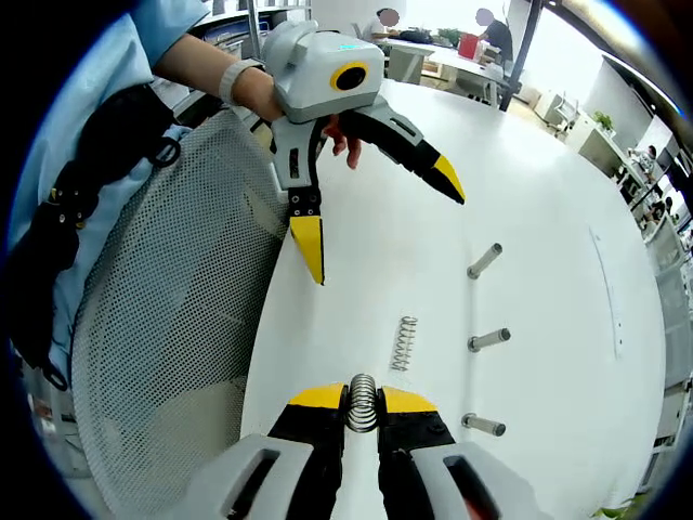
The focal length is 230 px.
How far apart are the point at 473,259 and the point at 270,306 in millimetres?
241

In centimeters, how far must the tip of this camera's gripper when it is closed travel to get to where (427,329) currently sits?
11.7

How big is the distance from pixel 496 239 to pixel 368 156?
8.99 inches

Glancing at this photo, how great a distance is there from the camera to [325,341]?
0.702 feet

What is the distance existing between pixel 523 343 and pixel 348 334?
0.684 feet

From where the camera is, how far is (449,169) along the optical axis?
18.3 centimetres

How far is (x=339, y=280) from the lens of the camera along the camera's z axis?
241 mm

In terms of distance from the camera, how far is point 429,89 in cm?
50.6

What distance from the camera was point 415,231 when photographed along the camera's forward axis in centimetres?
26.9

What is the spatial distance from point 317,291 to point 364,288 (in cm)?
4.8

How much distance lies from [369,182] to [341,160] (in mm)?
65

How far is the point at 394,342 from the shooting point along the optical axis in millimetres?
215

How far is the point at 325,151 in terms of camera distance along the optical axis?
1.096ft

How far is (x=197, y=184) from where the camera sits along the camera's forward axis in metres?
0.183

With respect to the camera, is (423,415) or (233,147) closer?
(423,415)

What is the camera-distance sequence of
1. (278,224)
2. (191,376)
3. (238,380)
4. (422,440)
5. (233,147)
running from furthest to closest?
(278,224)
(238,380)
(233,147)
(191,376)
(422,440)

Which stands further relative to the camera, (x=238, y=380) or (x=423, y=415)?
(x=238, y=380)

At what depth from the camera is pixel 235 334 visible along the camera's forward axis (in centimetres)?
23.5

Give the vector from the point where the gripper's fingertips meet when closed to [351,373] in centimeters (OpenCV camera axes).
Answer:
(-0.8, 3.1, 7.7)

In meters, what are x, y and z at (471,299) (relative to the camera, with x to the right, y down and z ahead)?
(0.130, 0.028, 0.234)

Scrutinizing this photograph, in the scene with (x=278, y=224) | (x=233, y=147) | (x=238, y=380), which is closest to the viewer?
(x=233, y=147)

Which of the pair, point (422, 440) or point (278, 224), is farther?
point (278, 224)

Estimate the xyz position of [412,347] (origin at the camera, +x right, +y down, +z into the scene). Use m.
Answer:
(0.055, 0.072, 0.213)

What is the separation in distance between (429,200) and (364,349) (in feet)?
0.692

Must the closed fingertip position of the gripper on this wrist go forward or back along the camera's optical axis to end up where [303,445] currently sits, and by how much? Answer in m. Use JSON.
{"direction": "back", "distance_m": 0.073}

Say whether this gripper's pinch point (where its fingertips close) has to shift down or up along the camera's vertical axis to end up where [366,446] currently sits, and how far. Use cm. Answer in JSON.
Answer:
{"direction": "down", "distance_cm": 10.0}

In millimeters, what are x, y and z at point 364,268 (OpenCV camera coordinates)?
(9, -7, 247)
